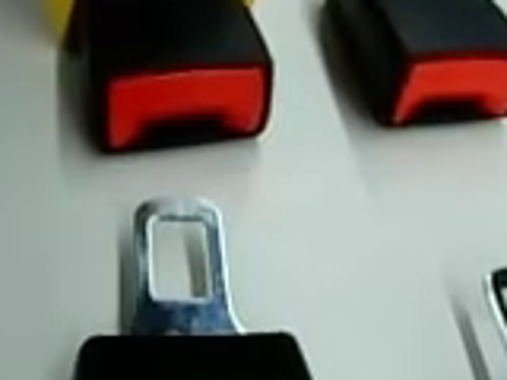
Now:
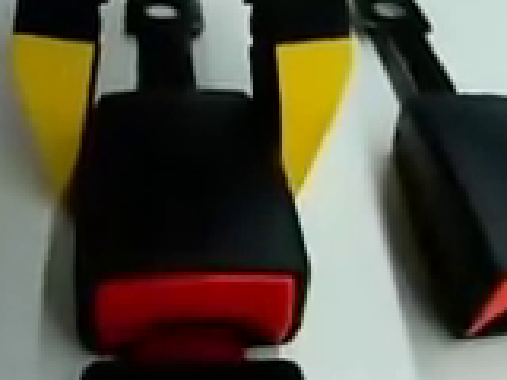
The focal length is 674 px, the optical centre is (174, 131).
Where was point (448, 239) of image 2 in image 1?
[369, 44]
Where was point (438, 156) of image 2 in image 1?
out of view
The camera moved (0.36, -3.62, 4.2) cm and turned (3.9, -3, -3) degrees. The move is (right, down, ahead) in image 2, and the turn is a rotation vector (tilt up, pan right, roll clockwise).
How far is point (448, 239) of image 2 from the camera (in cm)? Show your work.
In image 1: (369, 44)
Lens distortion: too large to triangulate
Estimated depth ≈ 15.5 cm
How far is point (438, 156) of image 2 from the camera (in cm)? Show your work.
In image 1: out of view, so can't triangulate
Estimated depth ≈ 16.6 cm
